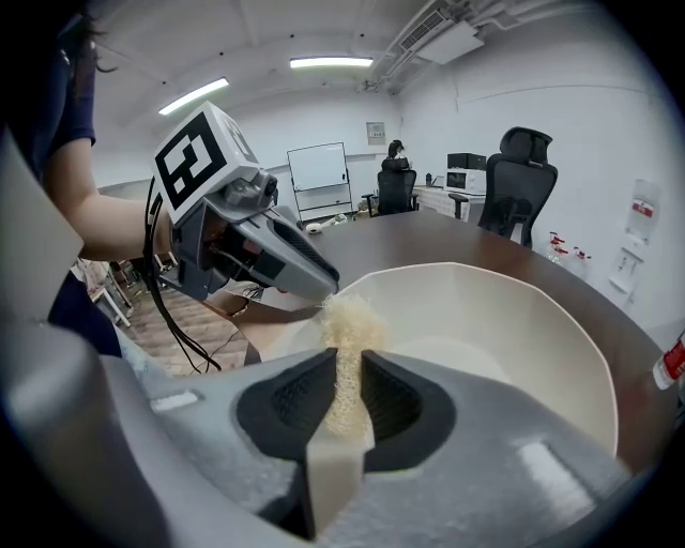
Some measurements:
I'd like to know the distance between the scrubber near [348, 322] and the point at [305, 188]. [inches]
approximately 155.6 in
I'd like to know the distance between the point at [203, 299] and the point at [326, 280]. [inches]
approximately 5.2 in
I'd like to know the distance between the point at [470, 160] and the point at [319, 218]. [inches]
approximately 130.0 in
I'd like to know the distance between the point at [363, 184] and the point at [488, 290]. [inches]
approximately 165.4 in
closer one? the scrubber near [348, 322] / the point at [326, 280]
the scrubber near [348, 322]
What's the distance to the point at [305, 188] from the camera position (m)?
approximately 3.450 m
